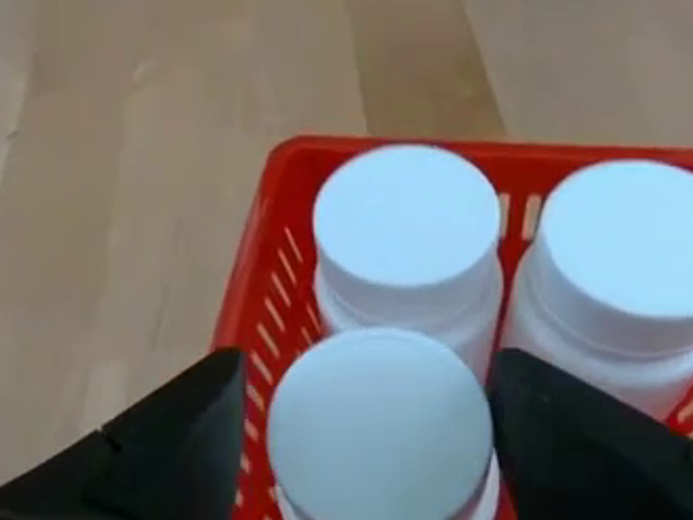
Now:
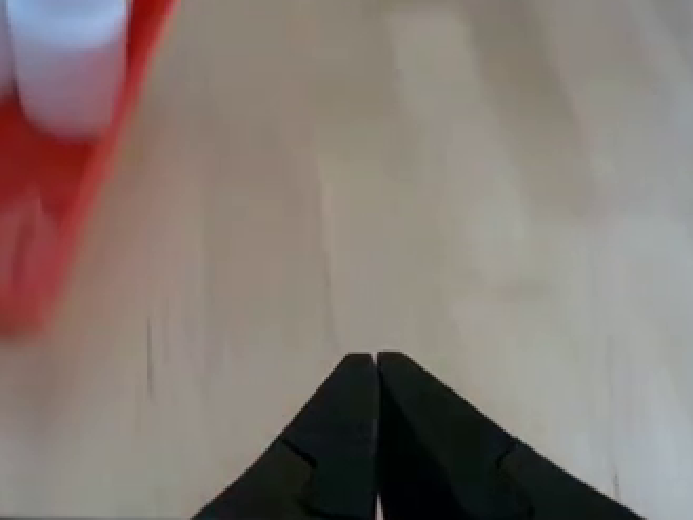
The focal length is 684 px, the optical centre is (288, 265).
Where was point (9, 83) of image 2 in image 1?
hidden
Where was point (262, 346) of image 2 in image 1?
out of view
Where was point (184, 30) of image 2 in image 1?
hidden
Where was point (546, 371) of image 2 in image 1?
out of view
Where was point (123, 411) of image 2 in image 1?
out of view
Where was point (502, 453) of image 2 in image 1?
on the gripper
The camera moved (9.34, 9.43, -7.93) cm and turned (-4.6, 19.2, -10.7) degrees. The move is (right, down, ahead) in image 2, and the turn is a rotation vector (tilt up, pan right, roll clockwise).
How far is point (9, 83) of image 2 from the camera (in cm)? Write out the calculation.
Same point in image 1: hidden, so can't triangulate
Depth: about 26.1 cm
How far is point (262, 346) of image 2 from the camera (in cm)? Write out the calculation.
Same point in image 1: out of view, so can't triangulate
Depth: about 24.3 cm
